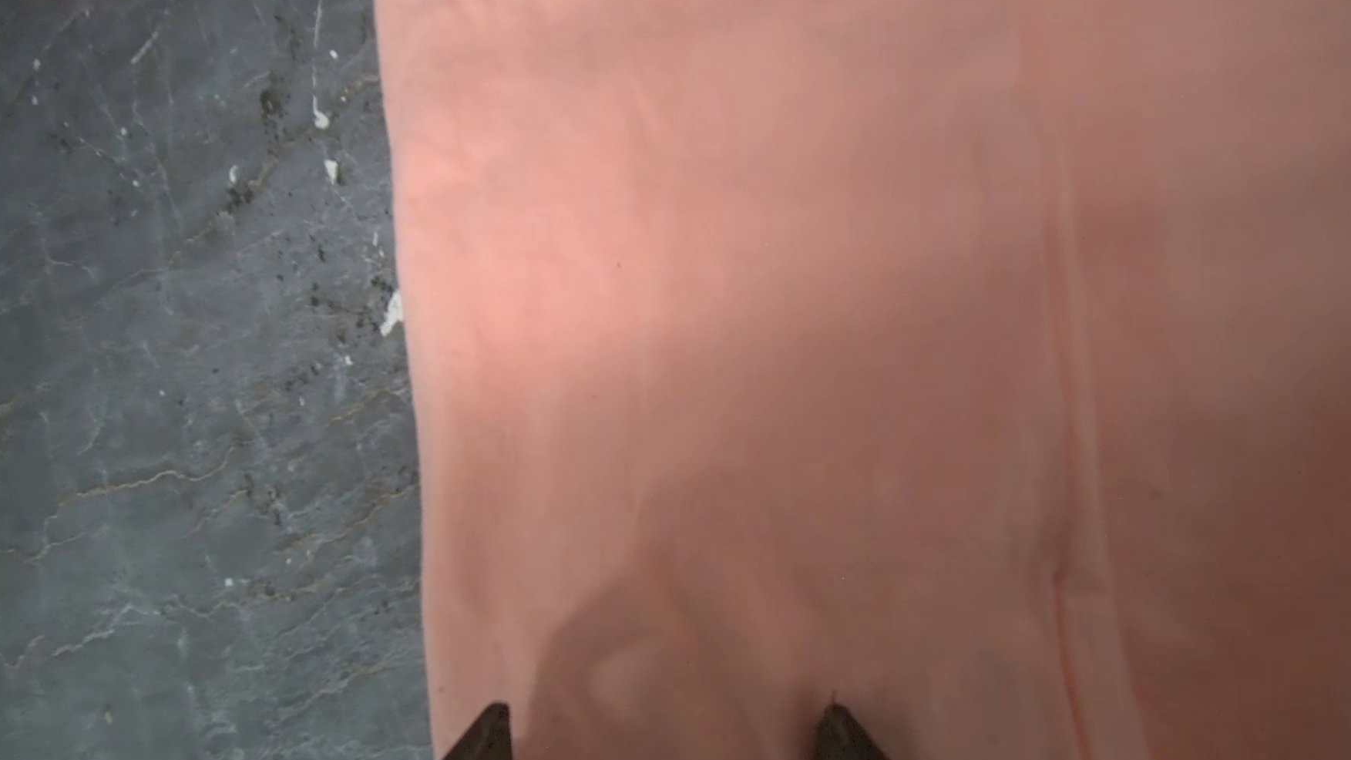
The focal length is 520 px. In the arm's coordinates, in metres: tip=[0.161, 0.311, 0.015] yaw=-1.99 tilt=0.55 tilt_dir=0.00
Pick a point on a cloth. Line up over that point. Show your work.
Cloth: pixel (922, 295)
Going straight down, the gripper lands at: (667, 711)
Error right in the image ≈ 0.048 m
Error up in the image ≈ 0.074 m
Image right, in the arm's axes = (cos(yaw), sin(yaw)) = (cos(-1.99), sin(-1.99)) = (-0.407, -0.913)
Image up, in the arm's axes = (-sin(yaw), cos(yaw)) = (0.913, -0.407)
Move = error right · image right + error up · image up = 0.048 · (-0.407, -0.913) + 0.074 · (0.913, -0.407) = (0.048, -0.074) m
Goal = tip + move = (0.161, 0.311) + (0.048, -0.074) = (0.209, 0.237) m
Distance to move = √(0.048² + (-0.074)²) = 0.088 m
Lined up already (within 0.02 m)? 0.088 ≥ 0.02, so no
